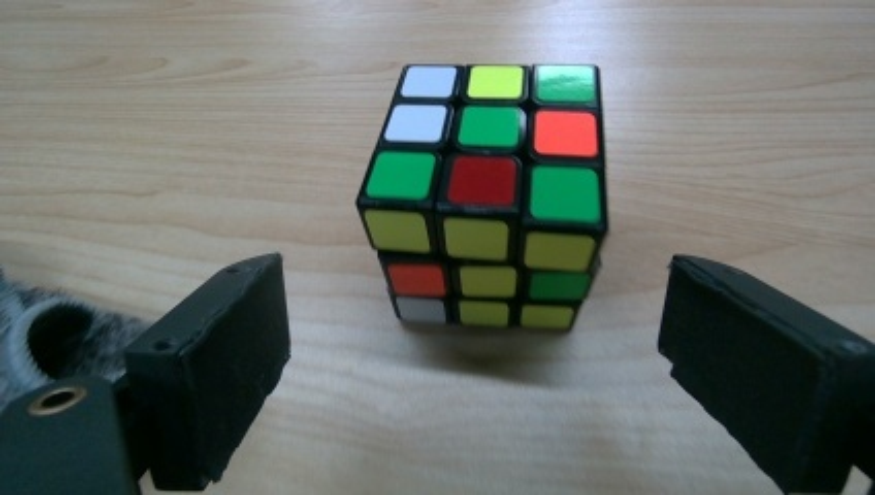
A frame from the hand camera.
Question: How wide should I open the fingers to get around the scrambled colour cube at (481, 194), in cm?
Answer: 5.8 centimeters

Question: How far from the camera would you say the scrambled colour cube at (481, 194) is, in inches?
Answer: 4.2 inches

